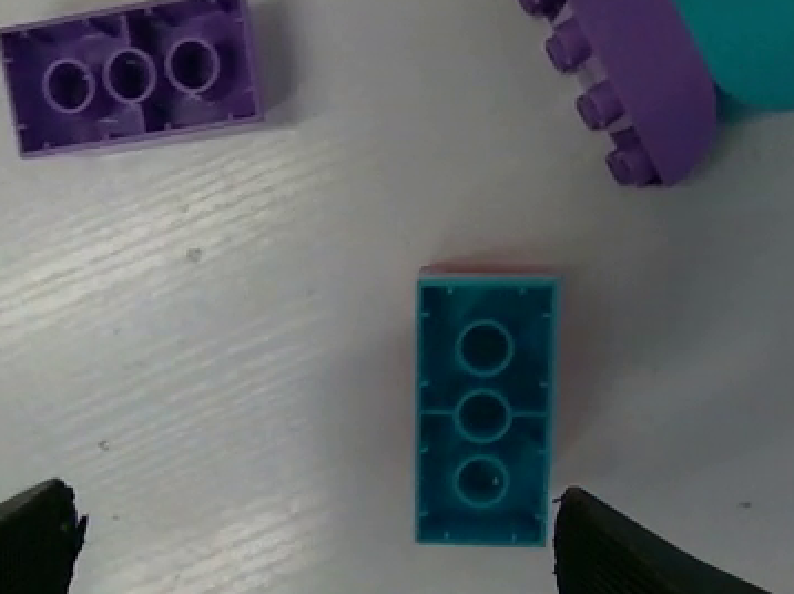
In a mirrored copy of this image, which would be further right, the purple lego at (163, 67) or the teal-blue lego at (484, 326)?

the purple lego

Would shifting the gripper slightly leftward, as seen by the camera, bring it nearer to the purple lego at (163, 67)?

yes

